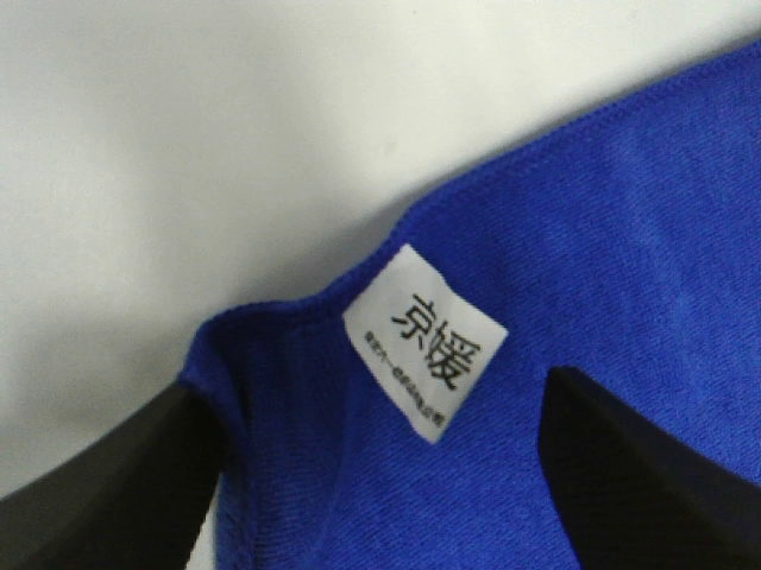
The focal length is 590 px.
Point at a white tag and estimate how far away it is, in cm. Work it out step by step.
Pixel: (423, 341)
Opposite edges: (361, 293), (470, 388)
Size in pixels = √((470 − 361)² + (388 − 293)²) = 145 px
Physical size ≈ 3.2 cm
Distance from the camera = focal length × physical size ÷ size in pixels = 590 × 3.2 ÷ 145 = 13.0 cm
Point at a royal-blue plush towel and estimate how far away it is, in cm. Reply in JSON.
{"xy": [603, 242], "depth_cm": 14.2}
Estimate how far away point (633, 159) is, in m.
0.143
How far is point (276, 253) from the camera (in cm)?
12.1
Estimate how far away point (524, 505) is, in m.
0.142
